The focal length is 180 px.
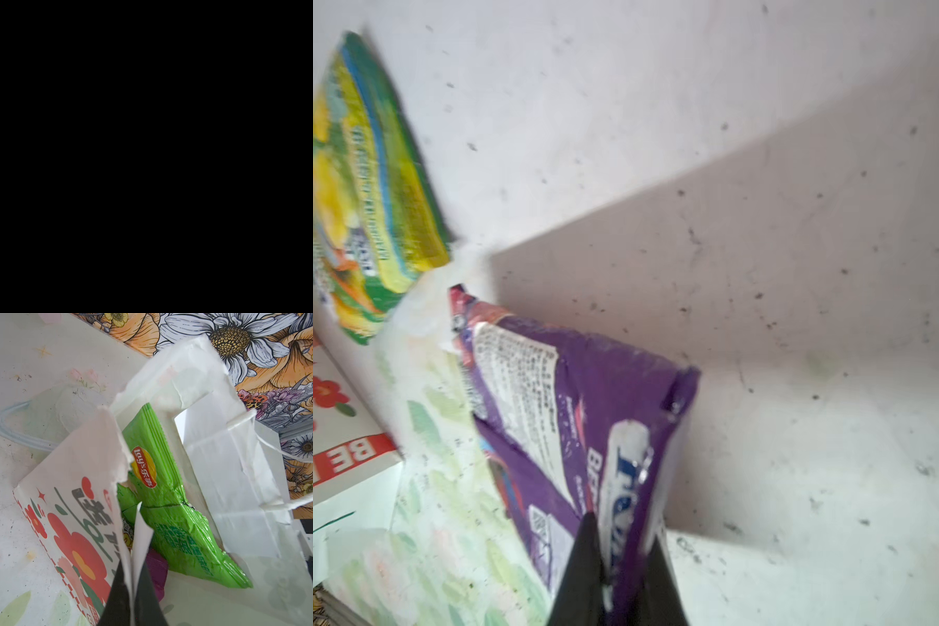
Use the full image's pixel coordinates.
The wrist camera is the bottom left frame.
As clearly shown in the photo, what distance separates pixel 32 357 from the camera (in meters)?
0.30

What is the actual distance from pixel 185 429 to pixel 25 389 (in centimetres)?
30.2

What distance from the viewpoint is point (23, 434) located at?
26.7 centimetres

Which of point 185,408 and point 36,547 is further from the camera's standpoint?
point 36,547

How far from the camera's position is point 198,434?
0.17 m

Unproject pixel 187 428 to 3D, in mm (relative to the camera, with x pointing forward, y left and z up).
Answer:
(164, -27, 35)

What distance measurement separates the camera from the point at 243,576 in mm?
185

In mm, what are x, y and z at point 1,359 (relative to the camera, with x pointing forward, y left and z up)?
(269, 273, 181)

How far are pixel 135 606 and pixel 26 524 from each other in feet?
0.88

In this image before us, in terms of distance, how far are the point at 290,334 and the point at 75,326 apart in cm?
51.2

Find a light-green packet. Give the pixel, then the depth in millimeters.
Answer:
[165, 498], 163 millimeters

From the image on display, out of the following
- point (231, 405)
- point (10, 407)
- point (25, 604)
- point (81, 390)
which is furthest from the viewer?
point (81, 390)

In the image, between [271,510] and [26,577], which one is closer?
[271,510]

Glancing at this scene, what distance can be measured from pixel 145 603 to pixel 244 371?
650 millimetres

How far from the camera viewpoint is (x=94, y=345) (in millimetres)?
387

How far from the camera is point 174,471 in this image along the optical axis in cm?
15.2

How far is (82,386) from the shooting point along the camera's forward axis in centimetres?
34.8

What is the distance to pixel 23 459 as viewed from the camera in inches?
10.29
